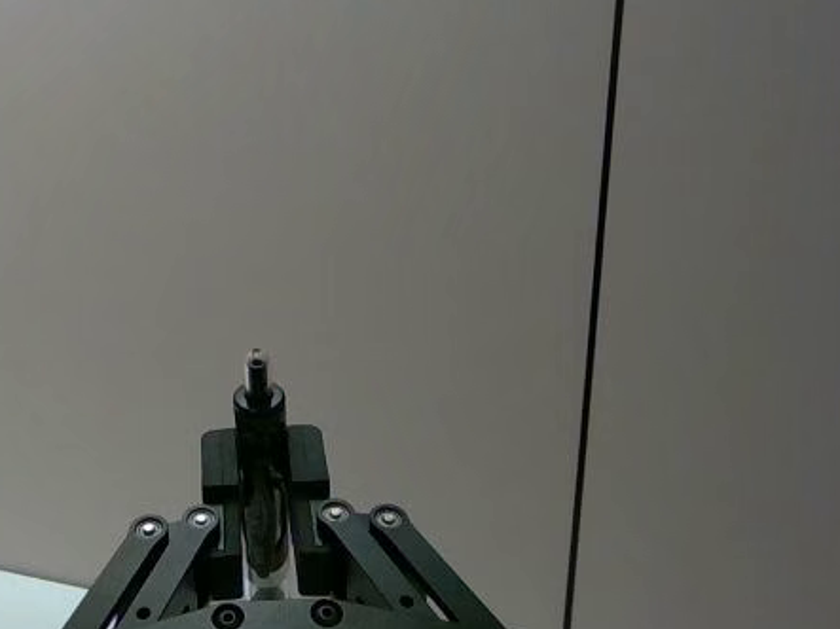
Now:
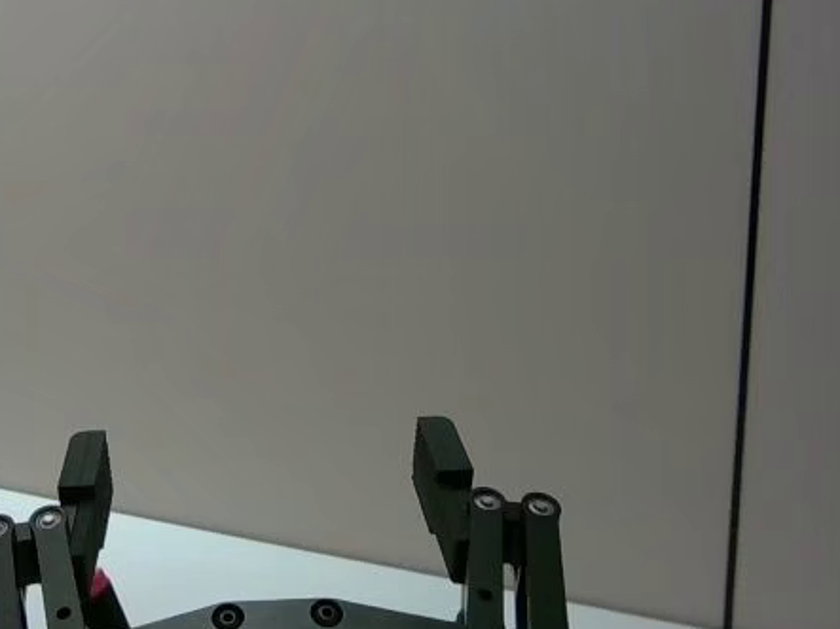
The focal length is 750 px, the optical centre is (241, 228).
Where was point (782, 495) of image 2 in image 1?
[616, 562]
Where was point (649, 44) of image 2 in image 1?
[518, 155]
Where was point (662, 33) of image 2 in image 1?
[529, 146]
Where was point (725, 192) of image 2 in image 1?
[577, 290]
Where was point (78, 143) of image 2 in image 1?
out of view
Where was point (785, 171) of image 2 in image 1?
[626, 275]
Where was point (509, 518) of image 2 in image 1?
on the gripper
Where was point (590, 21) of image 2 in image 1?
[469, 130]
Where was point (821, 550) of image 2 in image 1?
[646, 612]
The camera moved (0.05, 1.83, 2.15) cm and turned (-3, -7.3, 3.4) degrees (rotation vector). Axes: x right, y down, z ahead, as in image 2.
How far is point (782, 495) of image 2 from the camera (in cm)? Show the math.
Match in image 1: (616, 562)
Lens distortion: small
Corrected for the turn = (616, 562) rotated by (3, 7.3, -3.4) degrees = (754, 513)
Disparity in x = 754 - 782 = -28 px
Pixels from centre = 754 - 241 = 513 px
Depth = (focal length * move right - pixels from centre * move ahead) / disparity = (750 * 0.05 - 513 * 2.15) / (-28) = (37.5 - 1102.95) / (-28) = -1065.45 / (-28) = 38.1 cm
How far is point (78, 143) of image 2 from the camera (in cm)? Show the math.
Match in image 1: out of view, so can't triangulate
Depth by eye ~ 50.6 cm
